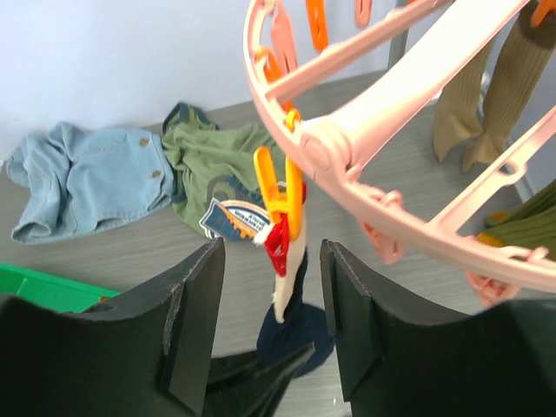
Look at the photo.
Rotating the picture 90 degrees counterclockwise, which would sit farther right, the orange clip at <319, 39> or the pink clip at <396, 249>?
the pink clip
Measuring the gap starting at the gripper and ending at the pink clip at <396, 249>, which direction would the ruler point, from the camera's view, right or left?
right
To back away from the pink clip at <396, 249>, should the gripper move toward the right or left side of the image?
left
